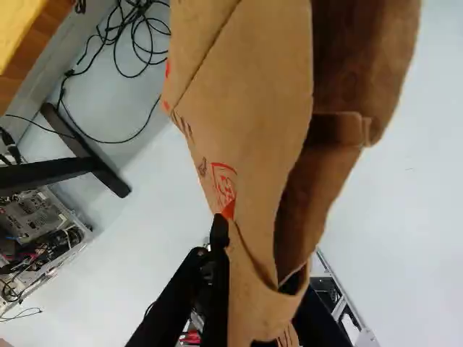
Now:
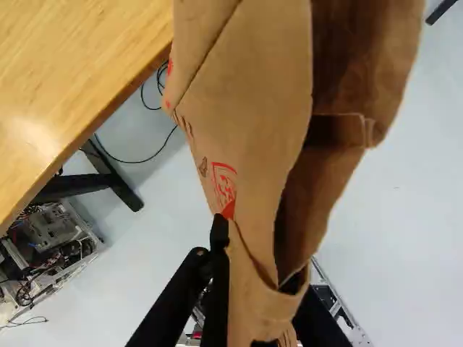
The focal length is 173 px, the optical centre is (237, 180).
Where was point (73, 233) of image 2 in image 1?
[57, 222]
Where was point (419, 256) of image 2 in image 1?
[424, 240]
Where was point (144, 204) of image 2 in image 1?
[132, 189]
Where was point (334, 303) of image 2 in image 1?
[339, 299]
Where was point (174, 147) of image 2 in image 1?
[159, 125]
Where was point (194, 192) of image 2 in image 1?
[185, 176]
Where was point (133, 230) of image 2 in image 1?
[123, 217]
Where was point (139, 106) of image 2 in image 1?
[112, 73]
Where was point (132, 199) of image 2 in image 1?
[117, 184]
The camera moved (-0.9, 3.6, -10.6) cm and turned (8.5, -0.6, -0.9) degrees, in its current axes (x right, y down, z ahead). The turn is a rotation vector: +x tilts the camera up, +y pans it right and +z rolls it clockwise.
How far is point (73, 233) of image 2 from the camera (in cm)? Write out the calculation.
Same point in image 1: (57, 222)
Lens distortion: too large to triangulate
Depth ≈ 92.6 cm
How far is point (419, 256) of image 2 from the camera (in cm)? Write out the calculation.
Same point in image 1: (424, 240)
Lens distortion: too large to triangulate
Depth ≈ 92.2 cm
